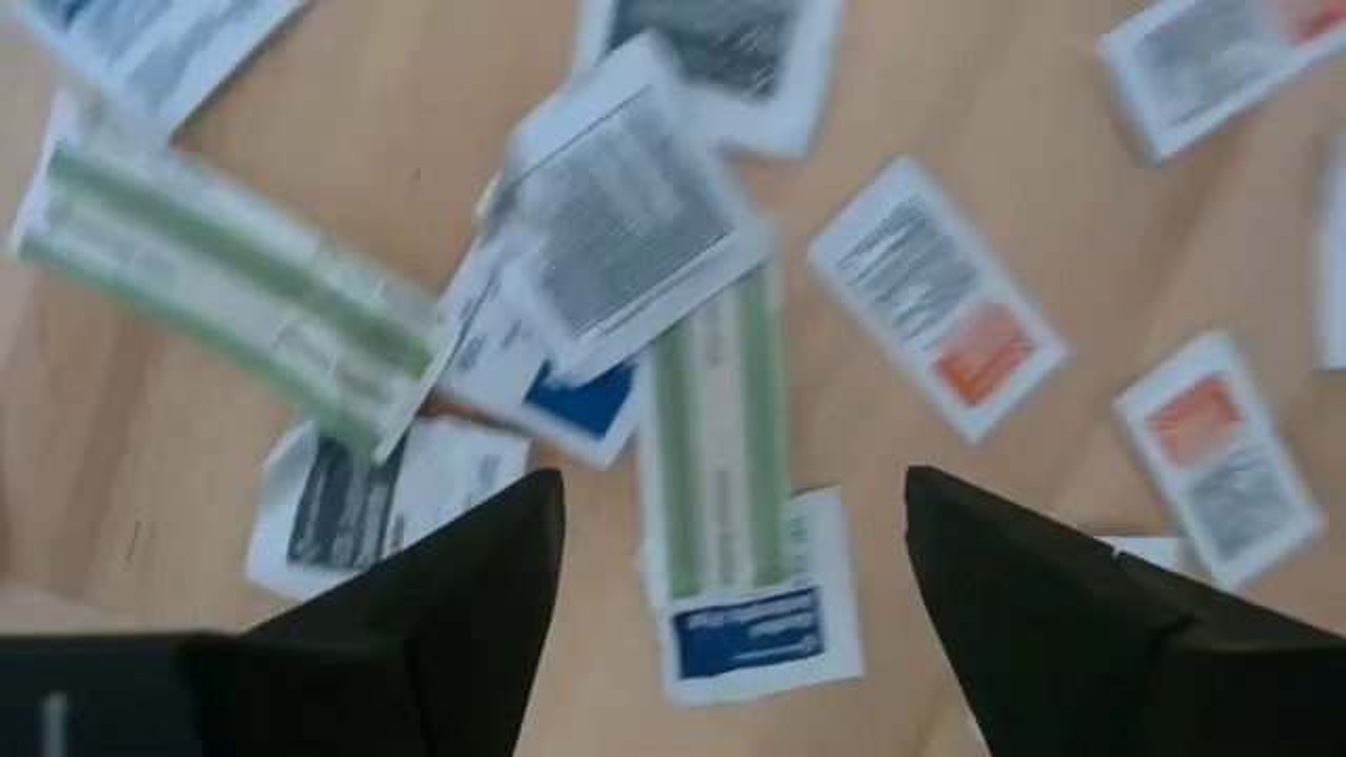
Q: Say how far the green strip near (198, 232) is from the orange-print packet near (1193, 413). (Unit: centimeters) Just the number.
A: 22.9
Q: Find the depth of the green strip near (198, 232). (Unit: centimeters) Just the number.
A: 13.8
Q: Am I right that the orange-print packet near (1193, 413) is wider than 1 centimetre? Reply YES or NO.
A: YES
